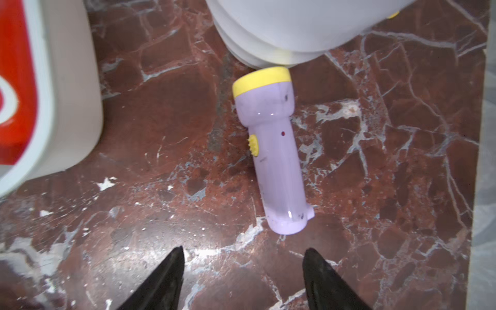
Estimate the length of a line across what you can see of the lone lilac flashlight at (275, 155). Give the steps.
Actual size ≈ 12.1 cm
Edges: (258, 70), (291, 234)
Size in the image = √((291 − 258)² + (234 − 70)²) = 167 px
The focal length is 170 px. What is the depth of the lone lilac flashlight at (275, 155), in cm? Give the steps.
Distance = focal length × actual size ÷ size in the image = 170 × 12.1 ÷ 167 = 12.3 cm
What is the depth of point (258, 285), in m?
0.175
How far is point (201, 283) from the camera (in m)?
0.166
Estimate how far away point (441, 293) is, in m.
0.213
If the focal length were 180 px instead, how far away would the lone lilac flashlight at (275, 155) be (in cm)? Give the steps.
Distance = focal length × actual size ÷ size in the image = 180 × 12.1 ÷ 167 = 13.0 cm
